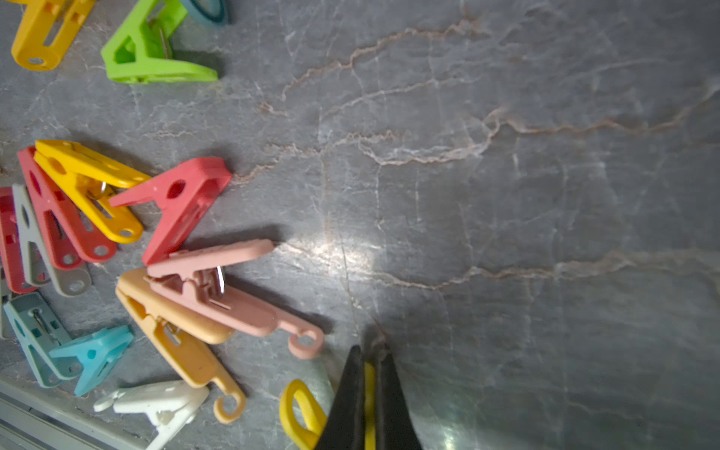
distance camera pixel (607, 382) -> 76 mm.
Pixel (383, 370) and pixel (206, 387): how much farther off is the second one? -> 44 mm.
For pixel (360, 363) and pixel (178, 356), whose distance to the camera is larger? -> Pixel (178, 356).
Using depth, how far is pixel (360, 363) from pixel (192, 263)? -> 70 mm.
